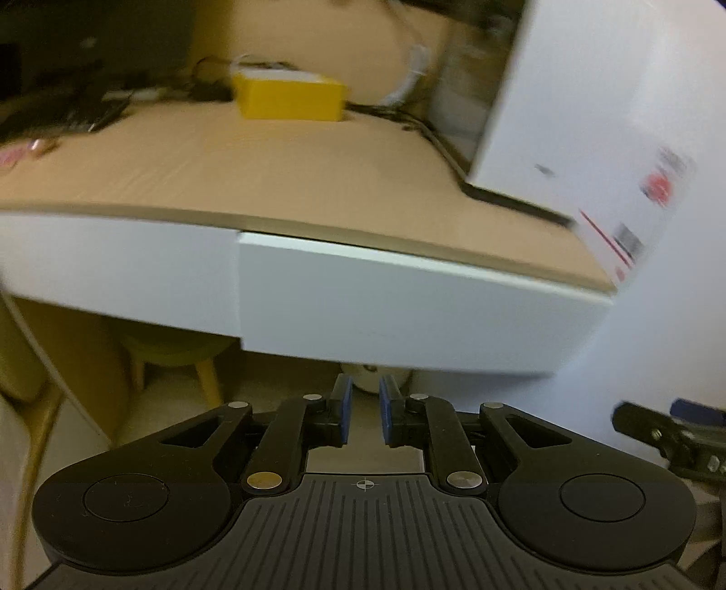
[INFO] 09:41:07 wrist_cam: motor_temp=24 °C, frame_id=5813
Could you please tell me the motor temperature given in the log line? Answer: It is 24 °C.
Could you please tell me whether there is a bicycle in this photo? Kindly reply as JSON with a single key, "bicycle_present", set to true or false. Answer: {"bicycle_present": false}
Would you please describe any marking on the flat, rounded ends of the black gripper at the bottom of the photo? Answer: Each rounded end has a thin oval outline marked on its dark surface.
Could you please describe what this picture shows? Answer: The picture shows a black gripper in front of a desk with a light wood-coloured top and white front panels, with a yellow box on top and a stool underneath.
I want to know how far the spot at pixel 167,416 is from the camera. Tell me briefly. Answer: The spot at pixel 167,416 sits about 834 mm away.
